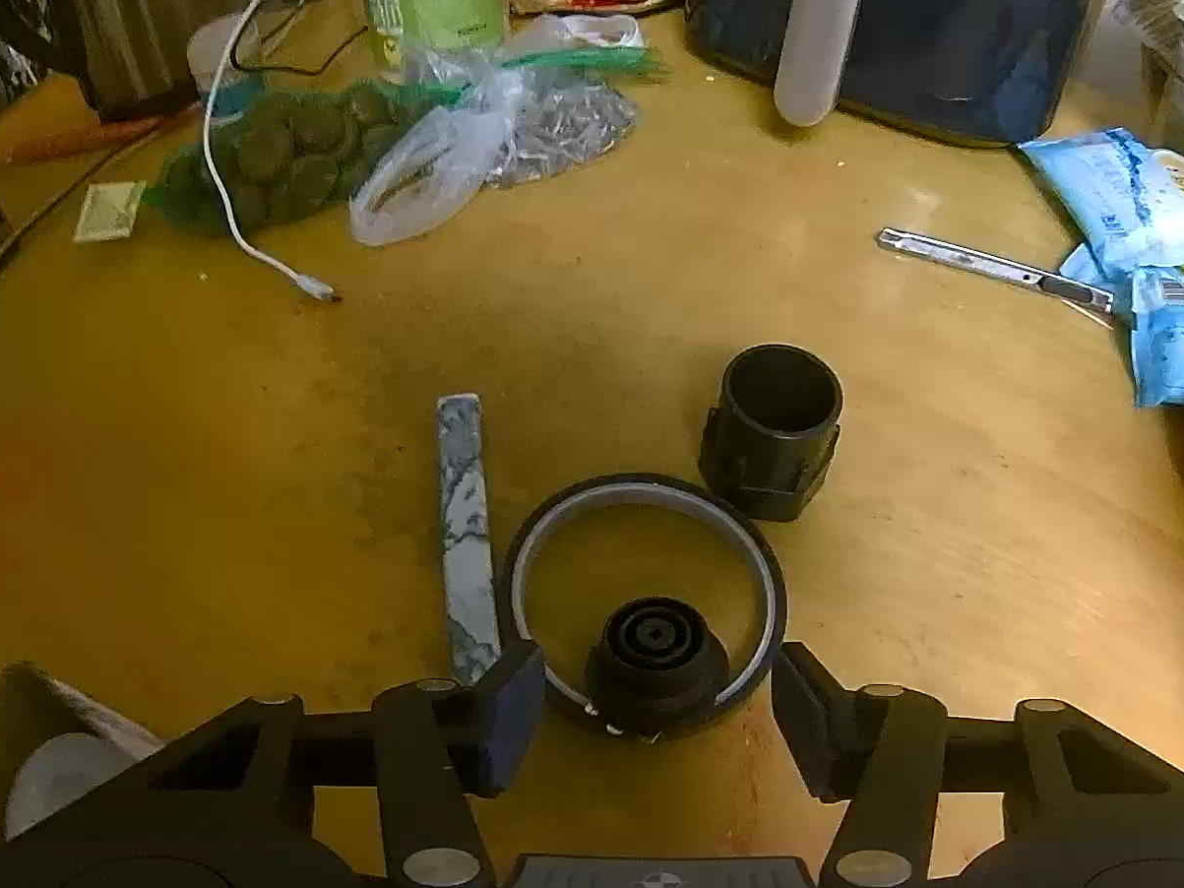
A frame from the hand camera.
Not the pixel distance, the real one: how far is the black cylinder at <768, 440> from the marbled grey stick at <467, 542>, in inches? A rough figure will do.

4 inches.

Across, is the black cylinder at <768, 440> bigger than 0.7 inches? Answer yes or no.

Yes.

